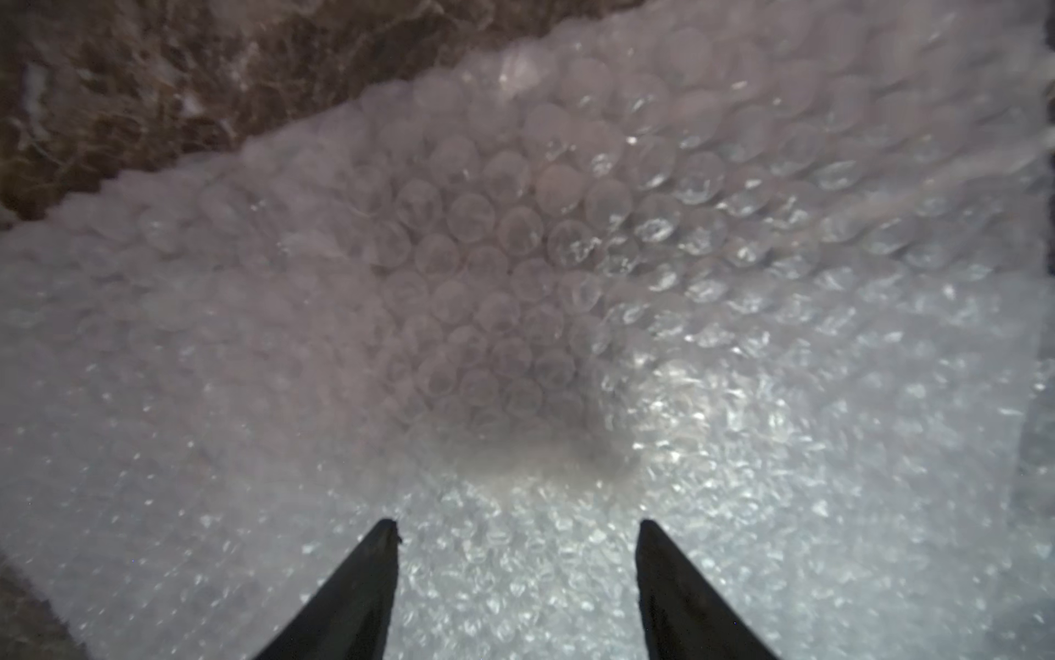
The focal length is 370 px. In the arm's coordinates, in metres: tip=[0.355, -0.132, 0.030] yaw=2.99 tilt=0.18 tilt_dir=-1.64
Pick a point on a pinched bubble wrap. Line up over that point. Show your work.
Pinched bubble wrap: at (646, 267)
Spot straight below the gripper: (516, 487)
Offset right in the picture ≈ 0.033 m
Offset up in the picture ≈ 0.063 m
Picture right, in the arm's axes = (cos(yaw), sin(yaw)) = (cos(2.99), sin(2.99)) = (-0.989, 0.151)
Picture up, in the arm's axes = (-sin(yaw), cos(yaw)) = (-0.151, -0.989)
Move = offset right · picture right + offset up · picture up = 0.033 · (-0.989, 0.151) + 0.063 · (-0.151, -0.989) = (-0.042, -0.057) m
Goal = tip + move = (0.355, -0.132) + (-0.042, -0.057) = (0.313, -0.189) m
Distance to move = √((-0.042)² + (-0.057)²) = 0.071 m
Lined up to begin with (within 0.02 m)? 0.071 ≥ 0.02, so no
